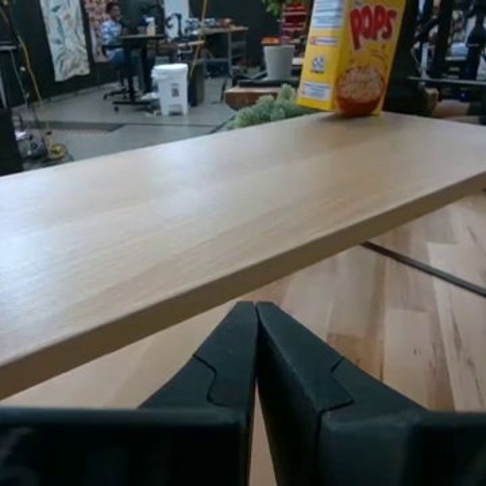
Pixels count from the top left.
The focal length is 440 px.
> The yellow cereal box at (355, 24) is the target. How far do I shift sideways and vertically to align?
9.6 centimeters right; 10.3 centimeters up
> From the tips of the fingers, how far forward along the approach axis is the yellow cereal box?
about 28.4 centimeters
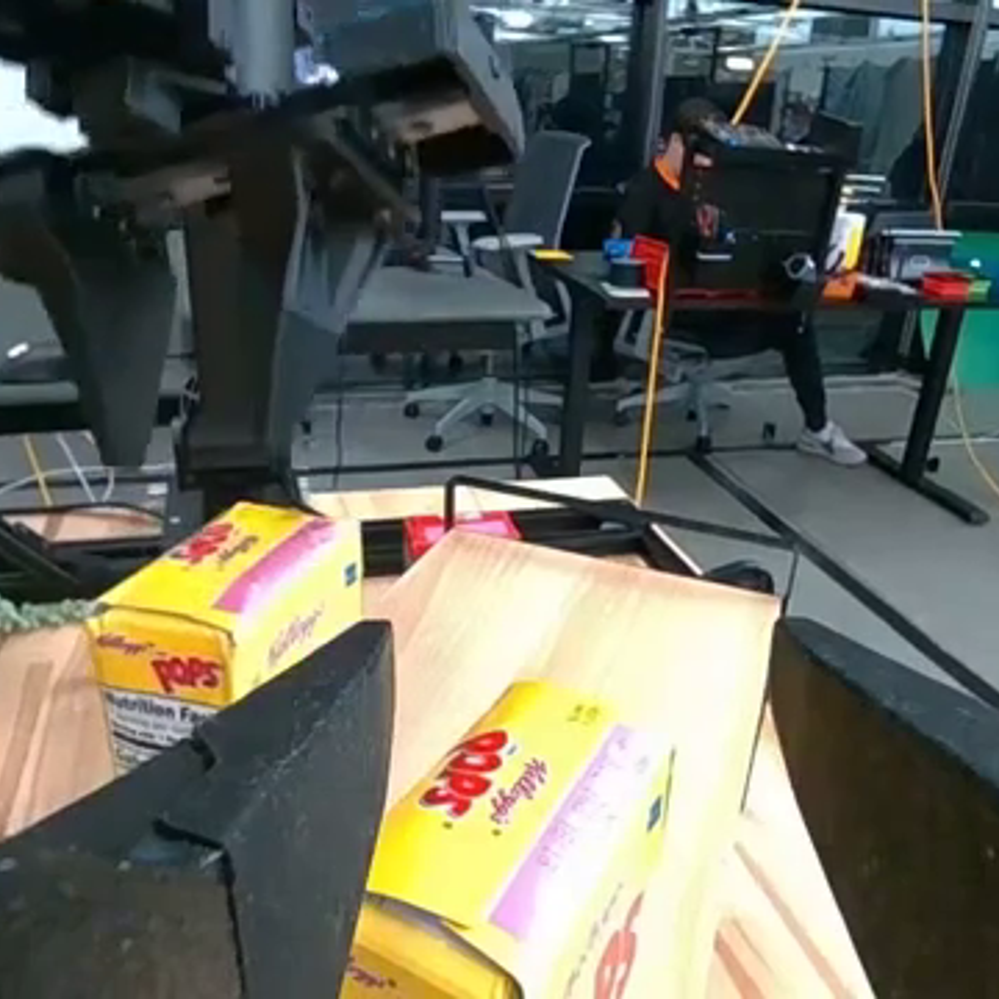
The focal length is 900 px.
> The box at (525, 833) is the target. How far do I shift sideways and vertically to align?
0.8 centimeters left; 4.9 centimeters down
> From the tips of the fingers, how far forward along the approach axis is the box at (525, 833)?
about 2.6 centimeters
